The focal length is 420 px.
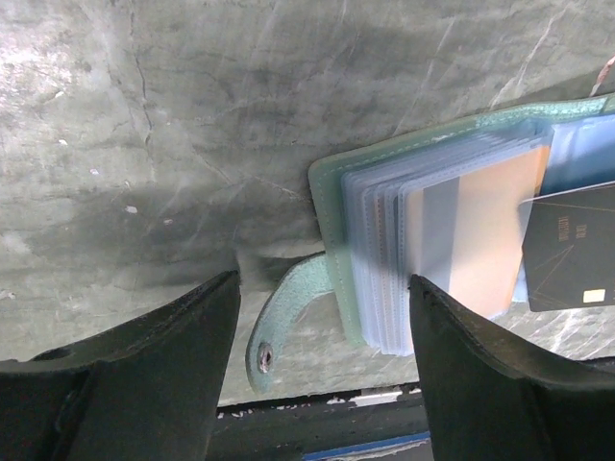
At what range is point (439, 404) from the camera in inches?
4.00

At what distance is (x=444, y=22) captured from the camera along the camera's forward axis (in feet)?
0.373

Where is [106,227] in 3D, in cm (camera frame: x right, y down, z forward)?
(-6.1, -0.1, 13.1)

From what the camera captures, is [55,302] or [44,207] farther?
[55,302]

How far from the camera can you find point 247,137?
12.3 centimetres

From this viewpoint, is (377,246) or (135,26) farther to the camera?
(377,246)

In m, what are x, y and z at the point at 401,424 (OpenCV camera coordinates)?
(0.063, 0.130, 0.272)

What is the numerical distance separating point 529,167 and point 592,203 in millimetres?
31

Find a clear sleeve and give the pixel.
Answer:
[381,259]

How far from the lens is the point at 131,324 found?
9.7cm

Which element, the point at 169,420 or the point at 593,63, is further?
the point at 593,63

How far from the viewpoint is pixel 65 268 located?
0.452 feet

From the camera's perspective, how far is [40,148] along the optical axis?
4.43 inches

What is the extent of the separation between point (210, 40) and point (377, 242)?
78 mm

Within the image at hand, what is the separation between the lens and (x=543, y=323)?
9.28 inches

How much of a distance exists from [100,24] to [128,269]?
7.6cm

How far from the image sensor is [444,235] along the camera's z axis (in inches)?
5.43
